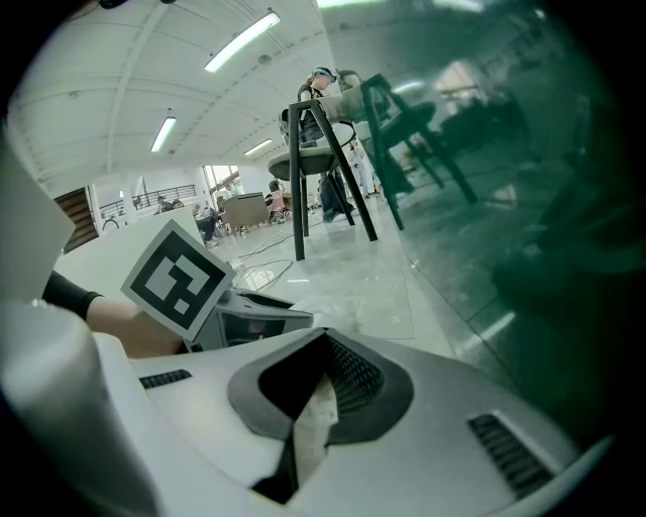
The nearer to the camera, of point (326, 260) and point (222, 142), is point (326, 260).
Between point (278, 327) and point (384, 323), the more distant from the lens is point (384, 323).
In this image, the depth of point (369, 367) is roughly 6.2cm.
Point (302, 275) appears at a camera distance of 50.9cm.
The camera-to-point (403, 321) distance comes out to 23.6cm.
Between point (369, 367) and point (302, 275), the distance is 45.7cm.
